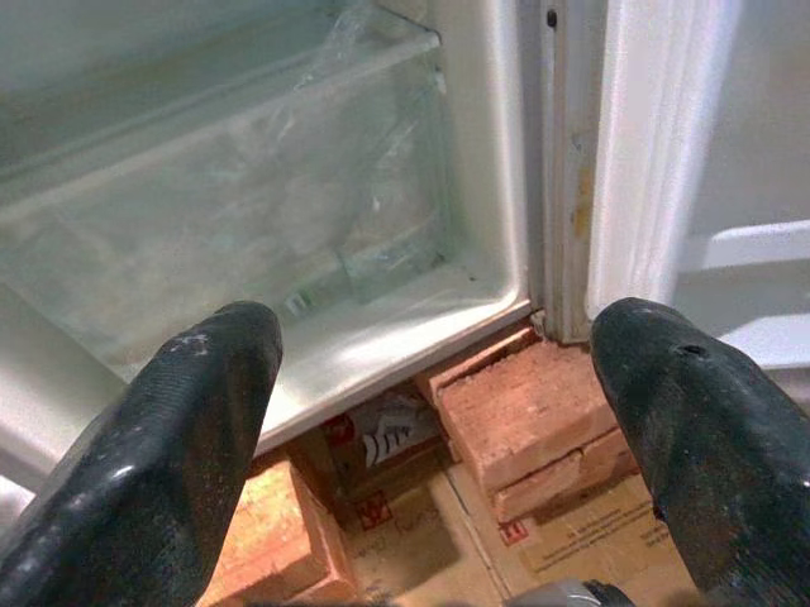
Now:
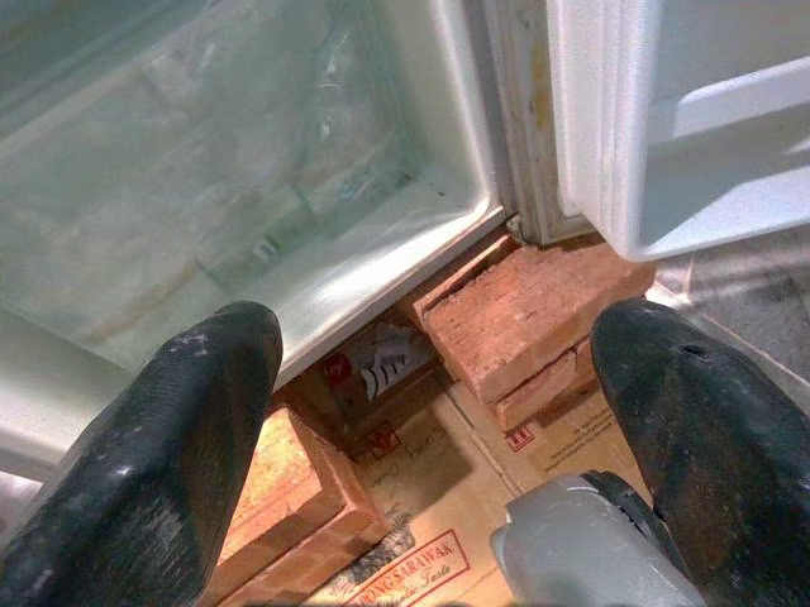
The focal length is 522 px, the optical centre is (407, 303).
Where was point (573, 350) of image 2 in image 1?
[580, 451]
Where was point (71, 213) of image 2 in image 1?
[132, 244]
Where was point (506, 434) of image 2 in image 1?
[501, 526]
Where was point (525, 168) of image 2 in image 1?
[558, 270]
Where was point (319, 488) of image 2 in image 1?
[308, 550]
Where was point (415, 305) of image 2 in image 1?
[431, 381]
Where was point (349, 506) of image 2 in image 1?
[333, 574]
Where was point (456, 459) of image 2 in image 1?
[445, 543]
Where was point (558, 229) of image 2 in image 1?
[581, 331]
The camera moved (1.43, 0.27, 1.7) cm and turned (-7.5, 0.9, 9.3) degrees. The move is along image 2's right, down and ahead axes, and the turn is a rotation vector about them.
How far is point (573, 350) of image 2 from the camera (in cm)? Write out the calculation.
Same point in image 1: (580, 451)
Lens distortion: small
With the camera's turn undone = (580, 451) rotated by (7.5, -0.9, -9.3) degrees = (582, 351)
Disparity in x = 582 - 573 = 9 px, too small to triangulate
Depth by eye ~ 50.4 cm
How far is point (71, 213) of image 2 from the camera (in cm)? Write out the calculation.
Same point in image 1: (132, 244)
Lens distortion: small
With the camera's turn undone = (132, 244) rotated by (7.5, -0.9, -9.3) degrees = (105, 221)
Disparity in x = 105 - 71 = 34 px
Pixels from centre = 105 - 407 = -302 px
Depth = (focal length * move right - pixels from centre * move ahead) / disparity = (522 * 1.43 - (-302) * 1.7) / 34 = (746.46 - (-513.4)) / 34 = 1259.86 / 34 = 37.1 cm
